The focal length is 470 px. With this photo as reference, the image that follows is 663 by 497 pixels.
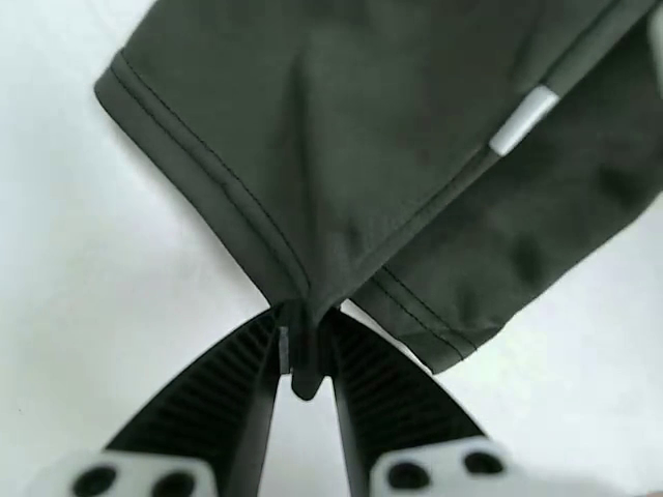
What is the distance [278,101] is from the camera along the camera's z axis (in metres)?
0.169

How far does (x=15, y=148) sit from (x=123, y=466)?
191 mm

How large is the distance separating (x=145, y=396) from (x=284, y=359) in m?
0.140

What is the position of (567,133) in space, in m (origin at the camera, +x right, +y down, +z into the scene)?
(0.080, -0.039, 0.160)

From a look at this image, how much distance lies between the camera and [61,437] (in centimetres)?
24.3

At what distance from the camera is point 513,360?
0.619 ft

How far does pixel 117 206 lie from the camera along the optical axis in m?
0.206

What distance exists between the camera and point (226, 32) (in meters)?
0.169

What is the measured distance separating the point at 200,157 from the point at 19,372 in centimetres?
15.7

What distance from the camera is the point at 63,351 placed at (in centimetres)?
23.0

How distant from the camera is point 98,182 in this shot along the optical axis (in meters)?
0.205

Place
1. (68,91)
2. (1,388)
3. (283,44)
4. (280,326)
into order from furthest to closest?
(1,388) → (68,91) → (283,44) → (280,326)

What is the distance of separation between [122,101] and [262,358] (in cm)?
13.3

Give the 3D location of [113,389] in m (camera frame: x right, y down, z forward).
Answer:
(-0.106, 0.069, 0.230)

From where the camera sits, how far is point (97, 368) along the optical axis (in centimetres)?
22.8

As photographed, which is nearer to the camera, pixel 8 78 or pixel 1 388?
pixel 8 78

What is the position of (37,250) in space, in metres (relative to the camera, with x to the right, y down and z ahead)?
(-0.137, 0.001, 0.219)

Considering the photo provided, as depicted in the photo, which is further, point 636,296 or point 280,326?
point 636,296

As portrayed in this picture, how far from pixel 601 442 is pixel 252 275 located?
0.513 ft

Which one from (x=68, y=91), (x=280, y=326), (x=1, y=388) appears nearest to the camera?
(x=280, y=326)

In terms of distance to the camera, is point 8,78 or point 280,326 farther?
point 8,78

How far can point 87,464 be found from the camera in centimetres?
7.2

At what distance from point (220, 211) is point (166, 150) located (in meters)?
0.032
